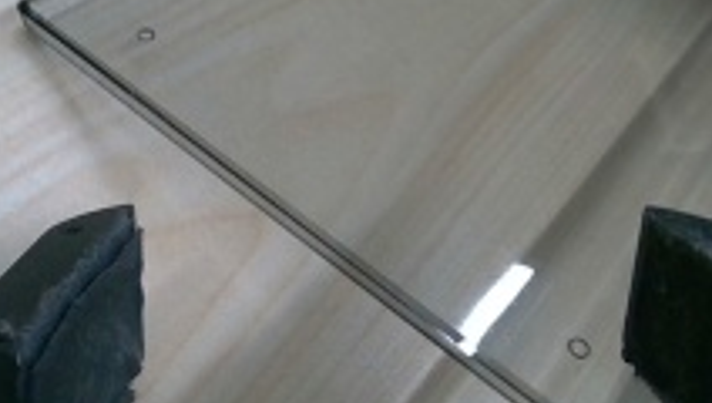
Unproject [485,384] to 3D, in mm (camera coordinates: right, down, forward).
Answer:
(24, 35, 140)

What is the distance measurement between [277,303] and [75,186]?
0.131ft

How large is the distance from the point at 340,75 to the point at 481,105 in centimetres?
3.5

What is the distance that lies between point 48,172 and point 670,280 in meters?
0.096

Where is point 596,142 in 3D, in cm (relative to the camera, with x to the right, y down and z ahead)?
(5.8, -1.4, 17.9)

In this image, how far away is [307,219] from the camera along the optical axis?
13.8 cm

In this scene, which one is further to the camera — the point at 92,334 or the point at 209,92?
the point at 209,92

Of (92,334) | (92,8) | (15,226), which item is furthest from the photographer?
(92,8)

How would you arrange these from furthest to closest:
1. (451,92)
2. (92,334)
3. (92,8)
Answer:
(451,92), (92,8), (92,334)

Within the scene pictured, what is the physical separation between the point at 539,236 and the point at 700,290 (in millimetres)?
76

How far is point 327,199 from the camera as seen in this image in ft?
0.464

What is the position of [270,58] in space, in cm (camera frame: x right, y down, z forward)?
(-1.8, -2.9, 14.9)

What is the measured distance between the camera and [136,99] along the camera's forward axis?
0.435 ft

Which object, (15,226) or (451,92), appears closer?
(15,226)

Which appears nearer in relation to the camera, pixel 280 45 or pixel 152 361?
pixel 152 361

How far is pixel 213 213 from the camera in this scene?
130mm

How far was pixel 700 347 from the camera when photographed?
8.4 cm

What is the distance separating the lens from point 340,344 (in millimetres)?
131

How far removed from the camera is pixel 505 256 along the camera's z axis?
0.154m

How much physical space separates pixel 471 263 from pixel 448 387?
2.7cm

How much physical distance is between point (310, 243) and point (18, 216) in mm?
51

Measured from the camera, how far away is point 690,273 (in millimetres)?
86

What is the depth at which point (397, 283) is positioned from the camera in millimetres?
141
